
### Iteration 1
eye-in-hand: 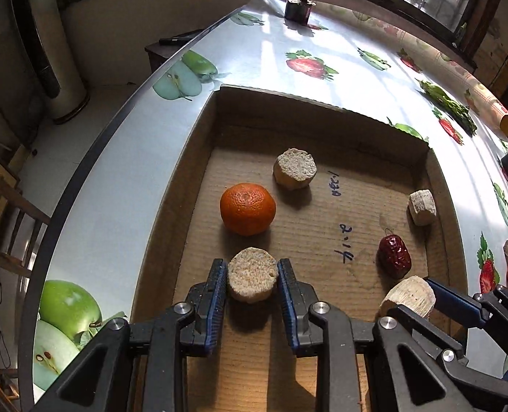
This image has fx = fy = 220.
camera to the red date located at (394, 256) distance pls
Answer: 12.6cm
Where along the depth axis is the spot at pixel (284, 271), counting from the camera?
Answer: 10.6cm

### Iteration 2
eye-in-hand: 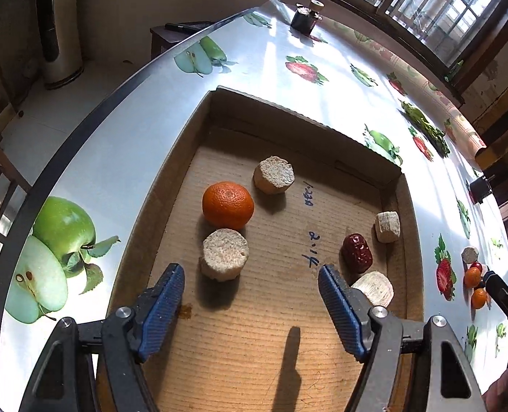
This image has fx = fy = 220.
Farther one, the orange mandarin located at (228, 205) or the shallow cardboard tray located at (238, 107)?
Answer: the shallow cardboard tray
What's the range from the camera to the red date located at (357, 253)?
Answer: 15.2cm
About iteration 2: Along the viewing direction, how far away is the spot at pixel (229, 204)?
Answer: 13.0cm
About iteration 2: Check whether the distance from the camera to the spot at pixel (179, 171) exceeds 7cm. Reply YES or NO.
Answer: YES
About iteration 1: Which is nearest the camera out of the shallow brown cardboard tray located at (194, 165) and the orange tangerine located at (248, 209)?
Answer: the orange tangerine
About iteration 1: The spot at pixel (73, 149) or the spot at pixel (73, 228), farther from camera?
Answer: the spot at pixel (73, 149)
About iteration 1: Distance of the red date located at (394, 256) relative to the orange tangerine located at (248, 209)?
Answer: 10.3cm
